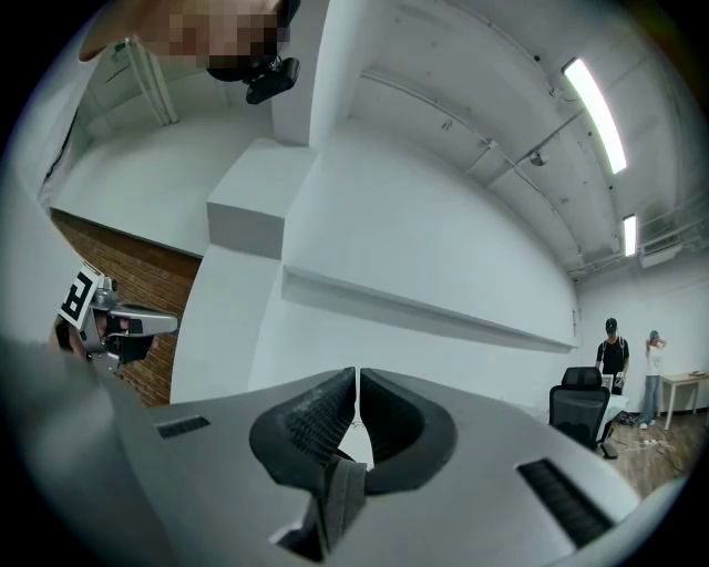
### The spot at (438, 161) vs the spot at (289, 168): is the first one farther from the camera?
Yep

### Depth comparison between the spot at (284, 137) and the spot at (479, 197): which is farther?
spot at (479, 197)

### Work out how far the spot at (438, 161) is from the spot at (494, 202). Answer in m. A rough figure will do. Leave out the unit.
0.9

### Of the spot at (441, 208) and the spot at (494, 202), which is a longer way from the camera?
spot at (494, 202)

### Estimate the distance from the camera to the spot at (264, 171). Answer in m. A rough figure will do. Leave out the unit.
0.7

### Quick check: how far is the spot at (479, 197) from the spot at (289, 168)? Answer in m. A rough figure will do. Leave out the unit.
1.8

